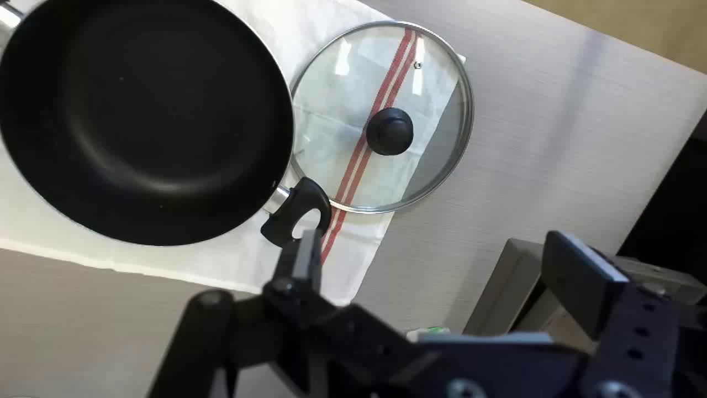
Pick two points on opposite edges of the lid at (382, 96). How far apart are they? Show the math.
Physical size ≈ 24.2 cm
Endpoints: (381, 212), (383, 21)
Apparent size = √((383 − 381)² + (212 − 21)²) = 191 px
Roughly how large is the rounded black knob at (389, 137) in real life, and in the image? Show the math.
Physical size ≈ 5.6 cm
Endpoints: (389, 108), (389, 155)
Apparent size = 155 − 108 = 47 px
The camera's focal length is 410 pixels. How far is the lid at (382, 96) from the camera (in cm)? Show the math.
Distance = focal length × physical size / apparent size = 410 × 24.2 / 191 = 51.9 cm
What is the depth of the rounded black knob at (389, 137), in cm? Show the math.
Distance = focal length × physical size / apparent size = 410 × 5.6 / 47 = 48.9 cm
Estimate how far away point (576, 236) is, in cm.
66.5
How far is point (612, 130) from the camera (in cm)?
59.9
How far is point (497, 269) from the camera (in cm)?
64.6
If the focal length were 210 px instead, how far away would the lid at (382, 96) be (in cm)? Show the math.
Distance = focal length × physical size / apparent size = 210 × 24.2 / 191 = 26.6 cm
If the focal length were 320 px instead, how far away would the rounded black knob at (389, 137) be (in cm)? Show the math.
Distance = focal length × physical size / apparent size = 320 × 5.6 / 47 = 38.1 cm
